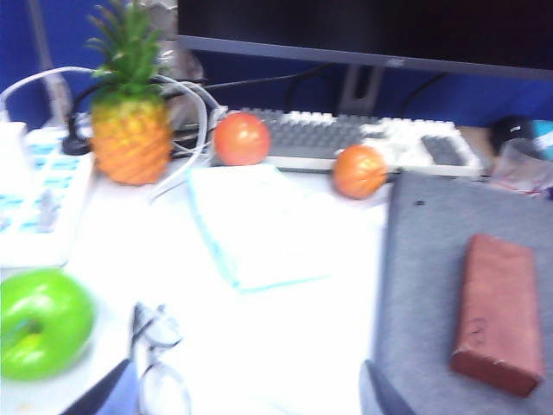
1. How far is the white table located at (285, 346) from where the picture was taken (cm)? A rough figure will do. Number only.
36
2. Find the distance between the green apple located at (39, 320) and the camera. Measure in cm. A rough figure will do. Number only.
28
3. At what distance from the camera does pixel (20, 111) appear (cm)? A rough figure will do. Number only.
58
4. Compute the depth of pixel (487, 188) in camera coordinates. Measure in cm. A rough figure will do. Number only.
58
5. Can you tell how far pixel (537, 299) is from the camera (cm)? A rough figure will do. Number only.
37
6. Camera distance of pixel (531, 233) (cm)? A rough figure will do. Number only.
49
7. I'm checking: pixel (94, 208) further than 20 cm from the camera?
Yep
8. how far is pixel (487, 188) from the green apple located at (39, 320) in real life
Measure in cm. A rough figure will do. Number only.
57
